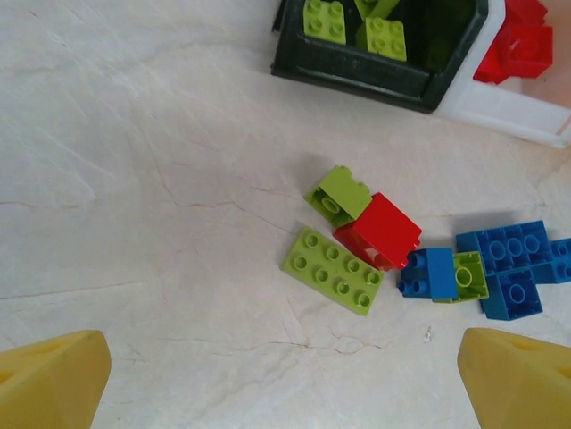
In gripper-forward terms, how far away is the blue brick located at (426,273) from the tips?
Still 11 cm.
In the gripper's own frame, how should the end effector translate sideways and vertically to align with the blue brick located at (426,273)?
Go 9 cm to the right and 6 cm down.
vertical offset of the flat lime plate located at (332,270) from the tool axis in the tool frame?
Shift 6 cm down.
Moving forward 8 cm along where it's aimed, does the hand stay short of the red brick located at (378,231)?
Yes.
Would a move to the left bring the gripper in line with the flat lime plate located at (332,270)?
No.
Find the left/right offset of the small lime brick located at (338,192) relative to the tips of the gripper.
Probably 4 cm to the right.
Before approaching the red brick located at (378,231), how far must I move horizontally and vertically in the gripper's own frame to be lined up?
To line the gripper up with the red brick located at (378,231) in its own frame, it should move 6 cm to the right and 3 cm down.
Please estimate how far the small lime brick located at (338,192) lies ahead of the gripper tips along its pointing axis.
13 cm in the pointing direction.
